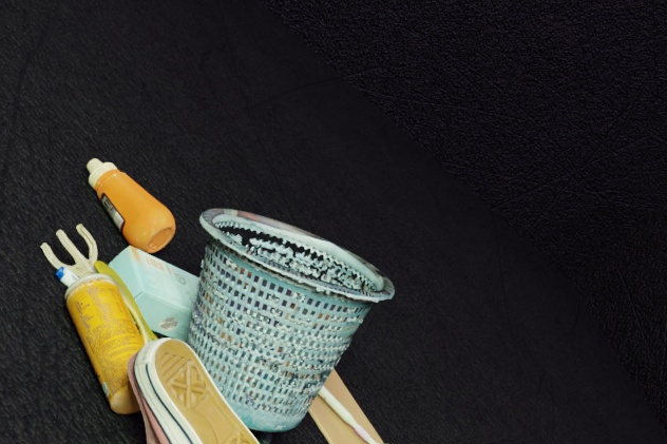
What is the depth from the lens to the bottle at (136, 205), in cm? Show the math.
Opposite edges: (86, 164), (173, 236)
Actual size across the view ≈ 14.5 cm
Size in the image = √((173 - 86)² + (236 - 164)²) = 113 px
Focal length ≈ 970 px
Depth = focal length · actual size / size in the image = 970 · 14.5 / 113 = 124.5 cm
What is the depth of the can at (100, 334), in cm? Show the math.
Opposite edges: (78, 279), (137, 412)
Actual size across the view ≈ 15.0 cm
Size in the image = √((137 - 78)² + (412 - 279)²) = 145 px
Depth = focal length · actual size / size in the image = 970 · 15.0 / 145 = 100.3 cm
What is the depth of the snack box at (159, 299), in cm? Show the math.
Opposite edges: (109, 263), (194, 304)
Actual size across the view ≈ 11.3 cm
Size in the image = √((194 - 109)² + (304 - 263)²) = 94 px
Depth = focal length · actual size / size in the image = 970 · 11.3 / 94 = 116.6 cm
